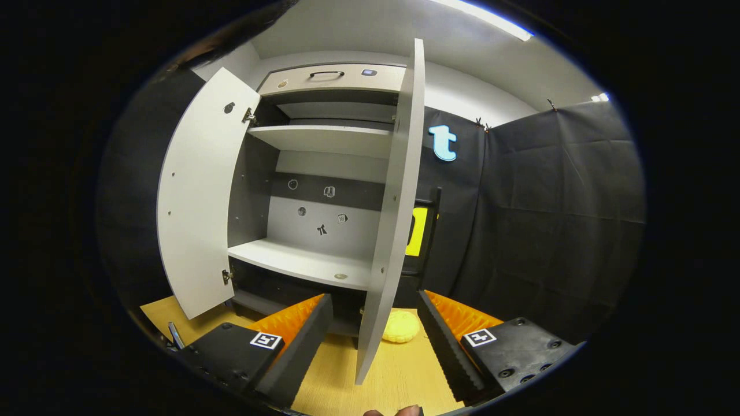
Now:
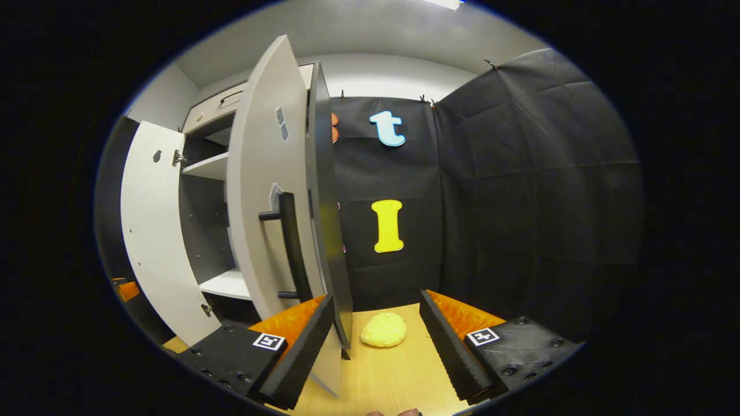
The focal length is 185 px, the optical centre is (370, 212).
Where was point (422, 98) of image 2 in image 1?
[478, 121]
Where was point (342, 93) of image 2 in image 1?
hidden
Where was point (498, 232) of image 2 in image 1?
[516, 259]
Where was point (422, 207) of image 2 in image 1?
[454, 222]
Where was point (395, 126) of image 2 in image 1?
[450, 142]
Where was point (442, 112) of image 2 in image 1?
[494, 139]
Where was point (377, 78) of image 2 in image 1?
[442, 92]
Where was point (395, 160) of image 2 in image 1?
[442, 174]
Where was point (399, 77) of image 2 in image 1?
[461, 96]
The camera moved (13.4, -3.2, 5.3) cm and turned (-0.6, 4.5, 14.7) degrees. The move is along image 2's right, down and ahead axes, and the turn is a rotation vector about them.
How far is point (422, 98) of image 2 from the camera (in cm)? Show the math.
In image 1: (478, 121)
Lens distortion: too large to triangulate
Depth ≈ 107.0 cm
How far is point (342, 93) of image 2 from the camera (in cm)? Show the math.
In image 1: hidden, so can't triangulate
Depth ≈ 97.3 cm
